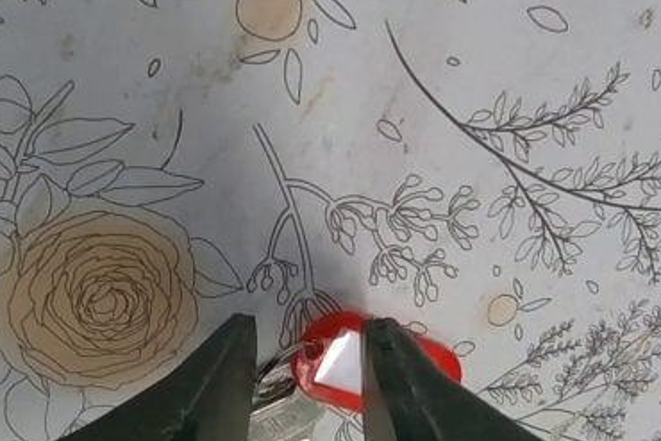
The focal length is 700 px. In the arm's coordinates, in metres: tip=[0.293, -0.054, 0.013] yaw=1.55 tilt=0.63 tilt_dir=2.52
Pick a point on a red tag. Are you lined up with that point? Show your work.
Red tag: pixel (329, 365)
Spot straight below the gripper: (294, 321)
Offset right in the picture ≈ 0.007 m
Offset up in the picture ≈ -0.011 m
Picture right, in the arm's axes = (cos(yaw), sin(yaw)) = (cos(1.55), sin(1.55)) = (0.021, 1.000)
Picture up, in the arm's axes = (-sin(yaw), cos(yaw)) = (-1.000, 0.021)
Move = offset right × picture right + offset up × picture up = 0.007 × (0.021, 1.000) + (-0.011) × (-1.000, 0.021) = (0.011, 0.007) m
Target = tip + move = (0.293, -0.054) + (0.011, 0.007) = (0.304, -0.047) m
Distance to move = √(0.011² + 0.007²) = 0.013 m
Lined up (within 0.02 m)? 0.013 < 0.02, so yes
